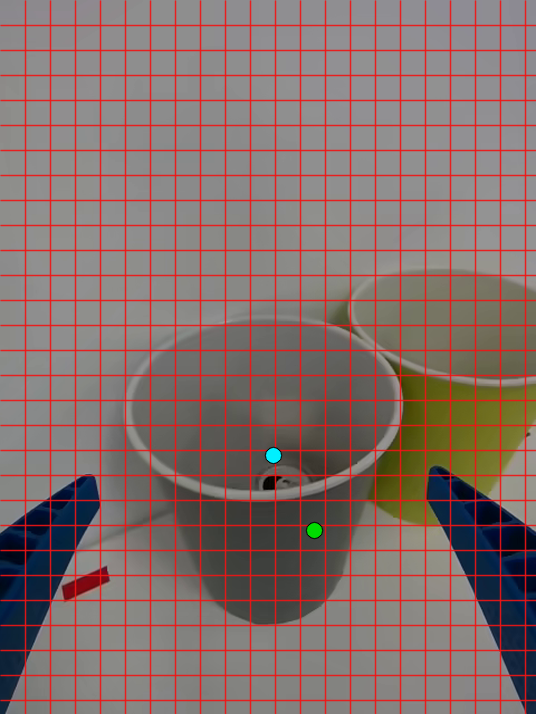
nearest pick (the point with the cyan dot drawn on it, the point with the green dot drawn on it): the point with the green dot drawn on it
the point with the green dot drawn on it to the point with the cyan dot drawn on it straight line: 21 centimeters
